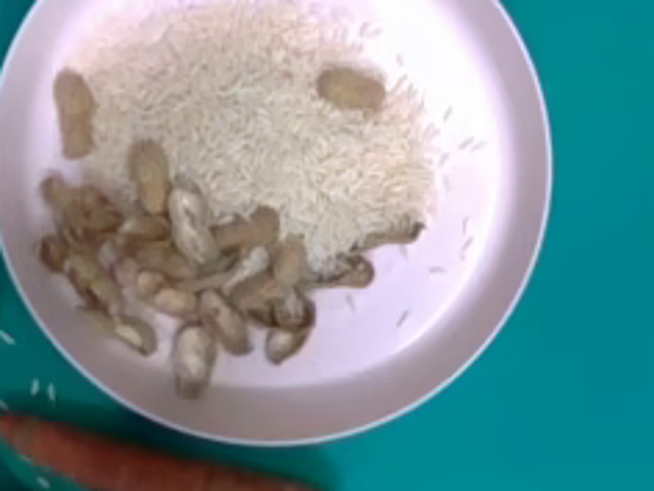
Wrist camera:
**Question:** From where this photo was taken, how far away is the surface at (101, 26)?
**Answer:** Around 12.0 in.

**Question:** In this picture, how far from the camera is the surface at (311, 15)?
**Answer:** Around 12.3 in.

**Question:** I want to know how far the surface at (478, 323) is from the camera.
**Answer:** Around 12.5 in.

**Question:** What is the distance between the camera and the surface at (162, 56)?
**Answer:** Around 12.1 in.

**Question:** How far does the camera sit from the surface at (522, 45)?
**Answer:** Around 11.9 in.

**Question:** Camera distance of the surface at (425, 450)?
**Answer:** Around 13.2 in.

